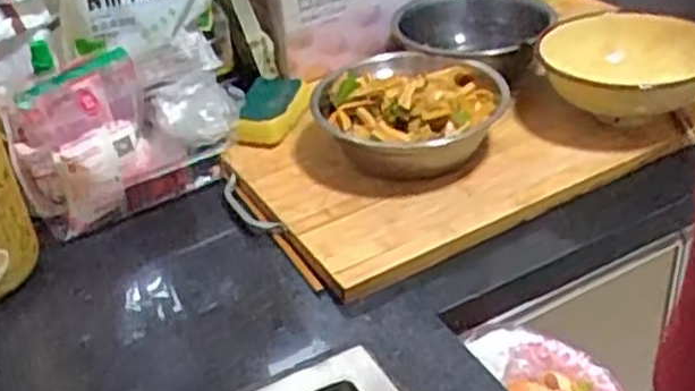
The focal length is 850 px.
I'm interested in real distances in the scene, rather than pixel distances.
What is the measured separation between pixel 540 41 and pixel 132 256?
460 millimetres

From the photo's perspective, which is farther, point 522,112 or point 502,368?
point 522,112

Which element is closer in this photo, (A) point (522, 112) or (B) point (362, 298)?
(B) point (362, 298)

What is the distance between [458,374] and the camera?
2.039ft

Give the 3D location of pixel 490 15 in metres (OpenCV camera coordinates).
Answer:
(0.164, -0.207, 0.981)

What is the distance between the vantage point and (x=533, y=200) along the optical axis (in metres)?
0.771

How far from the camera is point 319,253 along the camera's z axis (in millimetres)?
730

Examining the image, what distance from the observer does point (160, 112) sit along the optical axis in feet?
2.673

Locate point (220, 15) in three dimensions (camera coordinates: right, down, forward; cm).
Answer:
(-12.7, -18.0, 85.4)

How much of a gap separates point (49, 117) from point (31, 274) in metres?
0.138

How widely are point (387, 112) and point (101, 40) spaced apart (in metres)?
0.267

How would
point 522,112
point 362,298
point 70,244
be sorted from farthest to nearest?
point 522,112
point 70,244
point 362,298

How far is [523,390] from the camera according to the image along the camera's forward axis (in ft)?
2.231

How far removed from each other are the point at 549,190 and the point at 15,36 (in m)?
0.503

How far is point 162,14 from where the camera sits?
78.0 cm

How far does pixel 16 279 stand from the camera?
728 mm

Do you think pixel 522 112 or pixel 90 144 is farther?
pixel 522 112

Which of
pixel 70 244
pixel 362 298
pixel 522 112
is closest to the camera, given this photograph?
pixel 362 298

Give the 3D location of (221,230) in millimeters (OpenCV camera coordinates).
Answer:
(-127, 35, 859)

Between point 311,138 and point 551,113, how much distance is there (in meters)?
0.246

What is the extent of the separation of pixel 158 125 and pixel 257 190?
0.117m

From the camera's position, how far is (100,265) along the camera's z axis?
79.7 cm

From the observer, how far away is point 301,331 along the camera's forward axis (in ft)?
2.248
